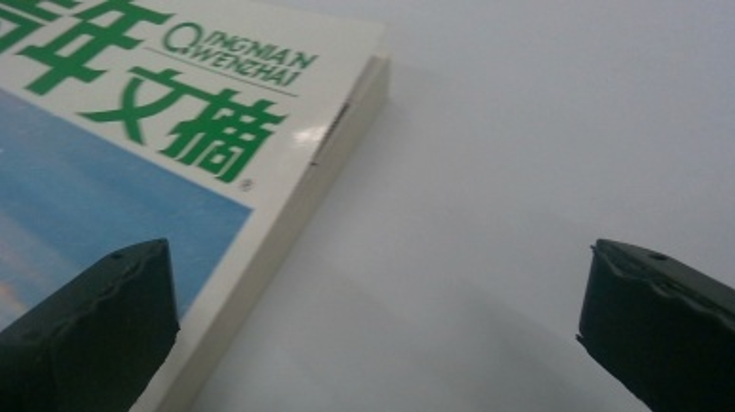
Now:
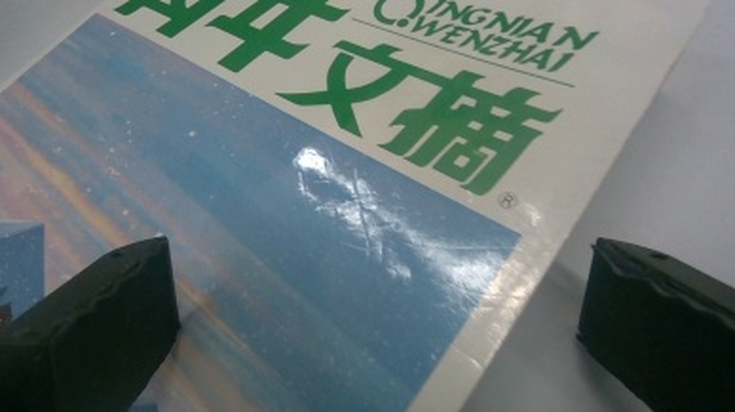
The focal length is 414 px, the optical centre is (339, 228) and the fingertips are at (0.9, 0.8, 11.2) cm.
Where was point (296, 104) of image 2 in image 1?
[92, 121]
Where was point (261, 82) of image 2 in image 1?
[63, 103]
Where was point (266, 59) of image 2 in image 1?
[70, 84]
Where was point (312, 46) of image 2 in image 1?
[110, 71]
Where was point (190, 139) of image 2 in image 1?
out of view
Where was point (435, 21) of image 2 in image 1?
[209, 49]
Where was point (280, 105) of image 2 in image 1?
[78, 123]
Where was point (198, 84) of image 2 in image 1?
[5, 107]
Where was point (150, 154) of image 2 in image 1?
out of view
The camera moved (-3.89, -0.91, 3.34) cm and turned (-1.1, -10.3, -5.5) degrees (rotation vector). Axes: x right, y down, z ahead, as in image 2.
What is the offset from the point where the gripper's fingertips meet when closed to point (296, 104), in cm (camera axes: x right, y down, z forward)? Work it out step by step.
Match in image 1: (92, 121)
Lens distortion: small
Without the rotation = (92, 121) rotated by (1.1, 10.3, 5.5) degrees = (193, 103)
Disparity in x = 193 - 296 = -103 px
Pixels from centre = 193 - 339 = -146 px
Depth = (focal length * move right - pixels from centre * move ahead) / disparity = (414 * (-3.89) - (-146) * 3.34) / (-103) = (-1610.46 - (-487.64)) / (-103) = -1122.82 / (-103) = 10.9 cm
Right of the camera = (x - centre x) * depth / focal length = (296 - 339) * 10.9 / 414 = -1.1 cm
Down from the camera = (y - centre y) * depth / focal length = (104 - 228) * 10.9 / 414 = -3.3 cm
From the fingertips = (right, down, depth) - fingertips = (-1.1, -3.3, 10.9) - (0.9, 0.8, 11.2) = (-2.0, -4.1, -0.3) cm
Between the fingers? no
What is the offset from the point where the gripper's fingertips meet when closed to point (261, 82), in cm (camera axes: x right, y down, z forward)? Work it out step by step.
Match in image 1: (63, 103)
Lens distortion: small
Without the rotation = (63, 103) rotated by (1.1, 10.3, 5.5) degrees = (170, 86)
Disparity in x = 170 - 261 = -91 px
Pixels from centre = 170 - 339 = -169 px
Depth = (focal length * move right - pixels from centre * move ahead) / disparity = (414 * (-3.89) - (-169) * 3.34) / (-91) = (-1610.46 - (-564.46)) / (-91) = -1046 / (-91) = 11.5 cm
Right of the camera = (x - centre x) * depth / focal length = (261 - 339) * 11.5 / 414 = -2.2 cm
Down from the camera = (y - centre y) * depth / focal length = (82 - 228) * 11.5 / 414 = -4.1 cm
From the fingertips = (right, down, depth) - fingertips = (-2.2, -4.1, 11.5) - (0.9, 0.8, 11.2) = (-3.1, -4.9, 0.3) cm
Between the fingers? no
